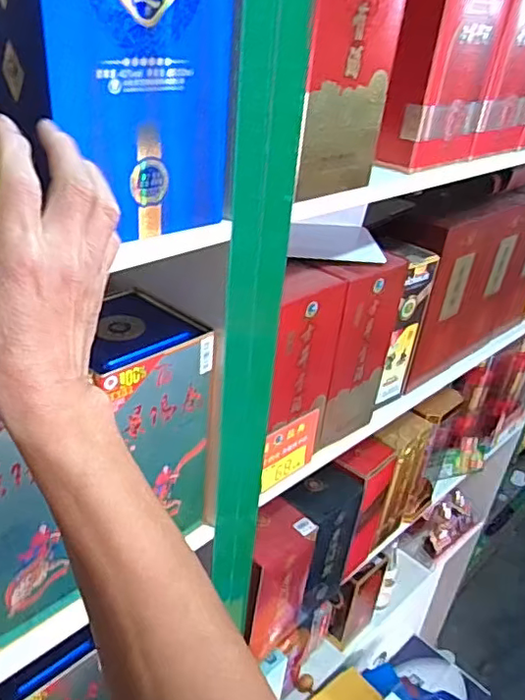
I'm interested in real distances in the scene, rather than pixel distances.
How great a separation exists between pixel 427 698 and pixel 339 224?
1284 millimetres

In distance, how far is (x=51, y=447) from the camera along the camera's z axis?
1.040 ft

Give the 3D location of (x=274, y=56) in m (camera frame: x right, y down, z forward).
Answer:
(0.008, -0.241, 0.487)

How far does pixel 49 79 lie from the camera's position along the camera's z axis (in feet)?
1.211

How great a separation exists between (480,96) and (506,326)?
0.597 meters

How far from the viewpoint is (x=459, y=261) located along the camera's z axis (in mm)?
955

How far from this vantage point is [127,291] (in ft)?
2.157

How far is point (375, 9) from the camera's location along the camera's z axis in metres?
0.549

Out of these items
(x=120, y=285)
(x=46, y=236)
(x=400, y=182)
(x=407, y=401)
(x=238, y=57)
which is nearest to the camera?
(x=46, y=236)

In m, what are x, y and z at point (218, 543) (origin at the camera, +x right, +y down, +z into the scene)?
(-0.059, 0.251, 0.732)

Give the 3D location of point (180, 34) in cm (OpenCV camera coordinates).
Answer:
(-6.0, -22.5, 41.7)

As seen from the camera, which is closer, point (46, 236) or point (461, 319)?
point (46, 236)

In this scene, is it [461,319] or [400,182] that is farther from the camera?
[461,319]

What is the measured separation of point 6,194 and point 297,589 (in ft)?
2.797

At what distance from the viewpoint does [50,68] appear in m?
0.367

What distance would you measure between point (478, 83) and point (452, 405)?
25.65 inches

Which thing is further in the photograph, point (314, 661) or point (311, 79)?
point (314, 661)

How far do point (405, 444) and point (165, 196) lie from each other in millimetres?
785

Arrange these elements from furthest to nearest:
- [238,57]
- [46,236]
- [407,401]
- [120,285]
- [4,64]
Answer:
[407,401] > [120,285] > [238,57] > [4,64] > [46,236]

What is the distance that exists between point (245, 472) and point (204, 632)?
0.384 m

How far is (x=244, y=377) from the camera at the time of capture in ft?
2.074

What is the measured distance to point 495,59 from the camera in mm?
770

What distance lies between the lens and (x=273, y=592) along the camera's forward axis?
898 mm
